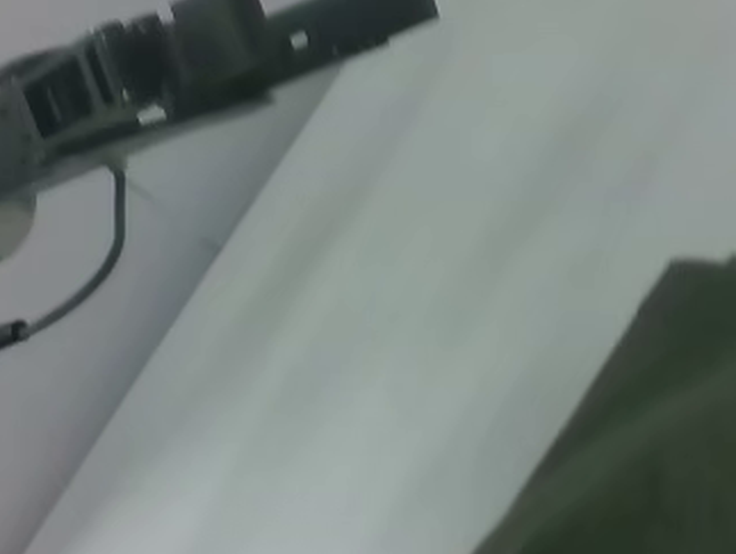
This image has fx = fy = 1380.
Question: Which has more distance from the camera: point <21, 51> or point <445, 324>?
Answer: point <21, 51>

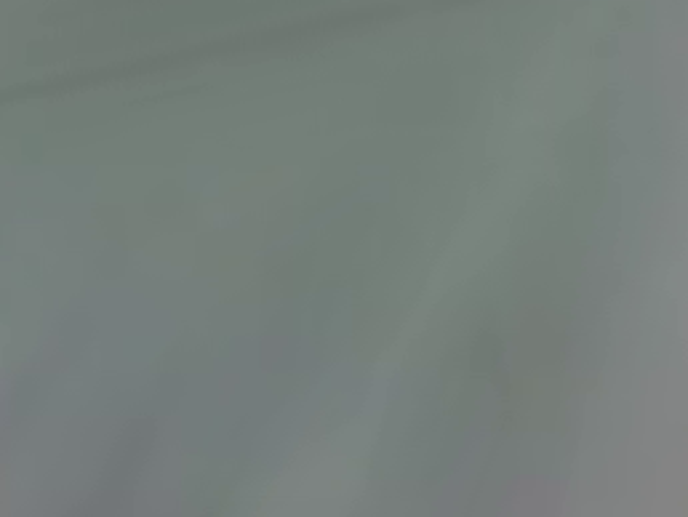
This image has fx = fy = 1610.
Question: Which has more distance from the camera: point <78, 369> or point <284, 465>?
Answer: point <78, 369>

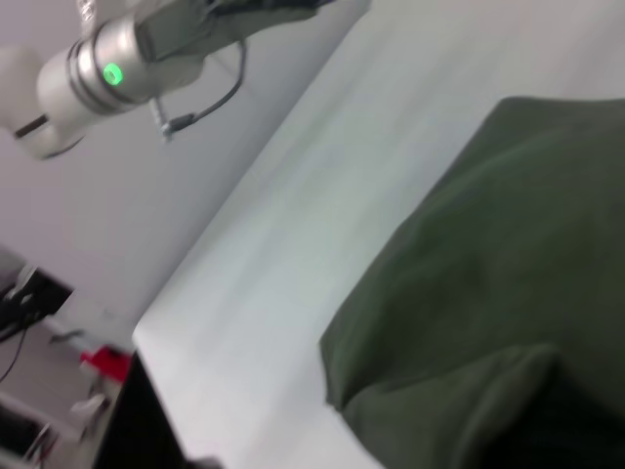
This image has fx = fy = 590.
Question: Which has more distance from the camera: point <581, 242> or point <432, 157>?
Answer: point <432, 157>

